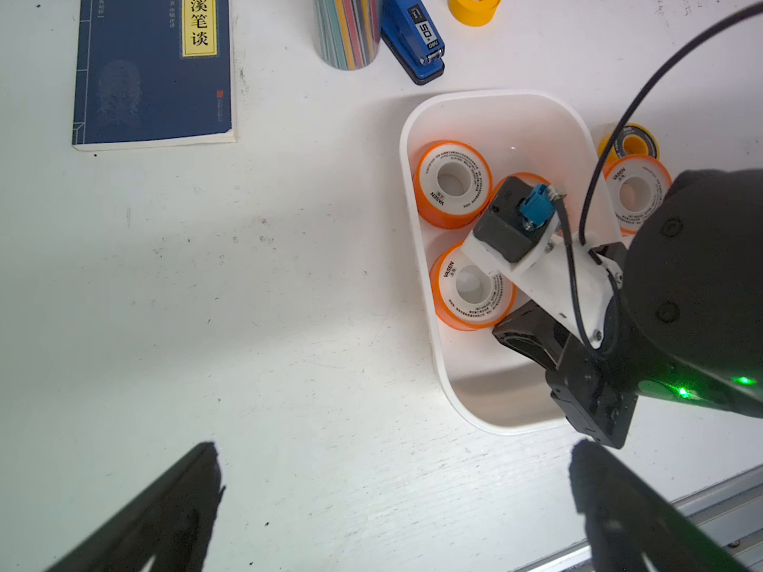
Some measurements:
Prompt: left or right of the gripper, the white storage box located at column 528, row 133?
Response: right

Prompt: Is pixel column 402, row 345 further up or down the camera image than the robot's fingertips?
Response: up

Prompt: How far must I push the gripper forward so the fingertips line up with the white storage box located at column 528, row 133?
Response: 0.290m

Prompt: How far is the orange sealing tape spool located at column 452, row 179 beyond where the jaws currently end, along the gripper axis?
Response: 0.254m

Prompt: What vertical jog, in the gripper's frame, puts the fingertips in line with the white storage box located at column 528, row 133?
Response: 0.038m up

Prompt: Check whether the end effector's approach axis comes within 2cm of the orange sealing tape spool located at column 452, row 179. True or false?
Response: false

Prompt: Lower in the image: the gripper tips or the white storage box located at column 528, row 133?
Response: the gripper tips

